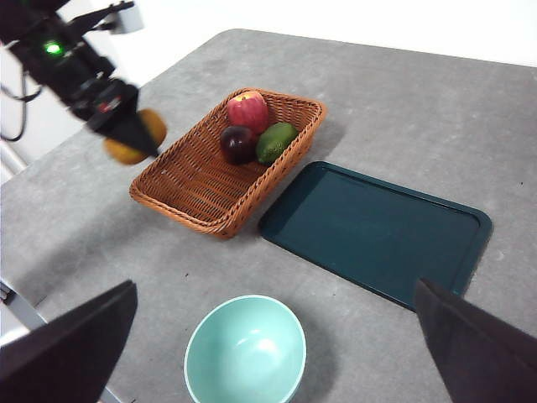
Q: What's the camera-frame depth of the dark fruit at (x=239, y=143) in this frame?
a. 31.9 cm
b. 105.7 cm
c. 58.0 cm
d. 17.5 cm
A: c.
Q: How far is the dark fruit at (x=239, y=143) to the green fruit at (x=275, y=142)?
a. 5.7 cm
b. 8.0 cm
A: a.
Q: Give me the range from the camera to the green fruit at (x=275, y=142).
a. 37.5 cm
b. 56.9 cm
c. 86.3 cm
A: b.
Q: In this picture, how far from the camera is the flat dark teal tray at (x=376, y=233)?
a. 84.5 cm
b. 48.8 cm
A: b.
